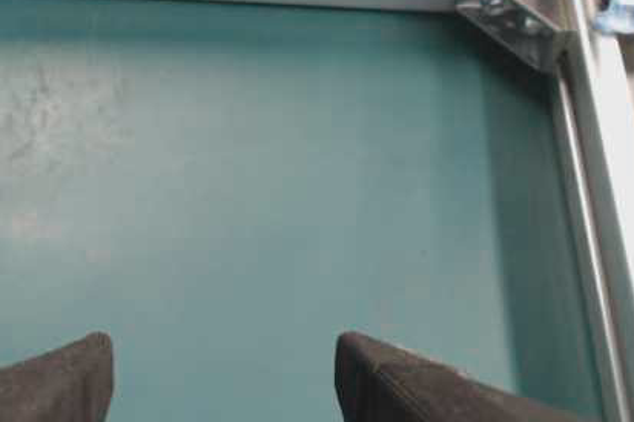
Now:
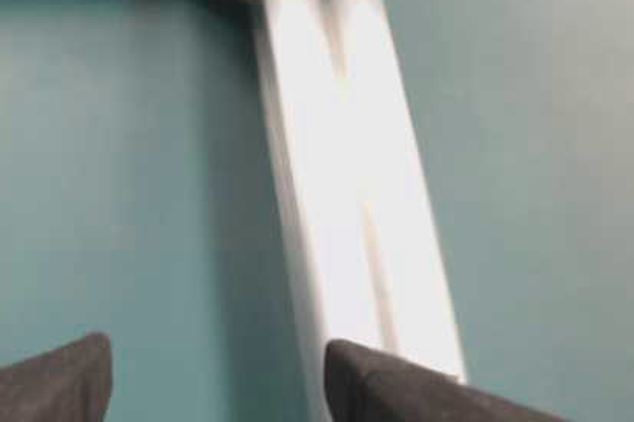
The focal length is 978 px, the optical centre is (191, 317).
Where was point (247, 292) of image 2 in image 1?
[543, 346]
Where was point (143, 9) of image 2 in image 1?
[441, 70]
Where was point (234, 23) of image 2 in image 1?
[528, 92]
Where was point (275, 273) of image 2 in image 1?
[570, 332]
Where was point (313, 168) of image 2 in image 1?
[631, 232]
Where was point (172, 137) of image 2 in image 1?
[470, 191]
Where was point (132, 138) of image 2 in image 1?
[431, 188]
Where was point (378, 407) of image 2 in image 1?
on the gripper
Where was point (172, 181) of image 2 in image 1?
[470, 233]
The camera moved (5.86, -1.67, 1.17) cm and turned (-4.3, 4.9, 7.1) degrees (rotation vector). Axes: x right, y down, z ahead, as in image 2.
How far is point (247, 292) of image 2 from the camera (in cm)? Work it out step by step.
Same point in image 1: (543, 346)
Lens distortion: small
With the camera's turn undone = (543, 346) rotated by (4.3, -4.9, -7.1) degrees = (448, 235)
Shift in x = 448 - 247 = 201 px
Pixels from centre = 448 - 191 = 257 px
Depth = (focal length * move right - pixels from centre * move ahead) / shift = (978 * 5.86 - 257 * 1.17) / 201 = (5731.08 - 300.69) / 201 = 5430.39 / 201 = 27.0 cm
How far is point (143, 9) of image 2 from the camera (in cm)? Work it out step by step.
Same point in image 1: (441, 70)
Lens distortion: small
With the camera's turn undone = (441, 70) rotated by (4.3, -4.9, -7.1) degrees = (322, -29)
Shift in x = 322 - 143 = 179 px
Pixels from centre = 322 - 191 = 131 px
Depth = (focal length * move right - pixels from centre * move ahead) / shift = (978 * 5.86 - 131 * 1.17) / 179 = (5731.08 - 153.27) / 179 = 5577.81 / 179 = 31.2 cm
